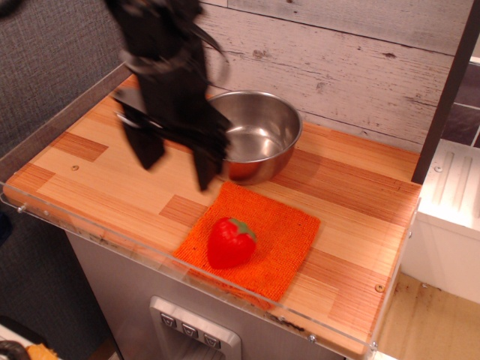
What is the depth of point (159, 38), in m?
0.27
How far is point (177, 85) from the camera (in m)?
0.30
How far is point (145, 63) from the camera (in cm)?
28.2
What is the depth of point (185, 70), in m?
0.31
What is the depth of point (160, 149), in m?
0.38
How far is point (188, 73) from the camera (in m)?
0.31
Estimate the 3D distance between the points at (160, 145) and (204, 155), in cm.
7.5
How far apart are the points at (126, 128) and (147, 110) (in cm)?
3.4
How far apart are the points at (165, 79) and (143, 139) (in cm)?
7.9
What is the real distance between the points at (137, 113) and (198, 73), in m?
0.06
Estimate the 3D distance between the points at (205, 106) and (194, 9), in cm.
6.5
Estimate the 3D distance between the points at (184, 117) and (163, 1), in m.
0.08
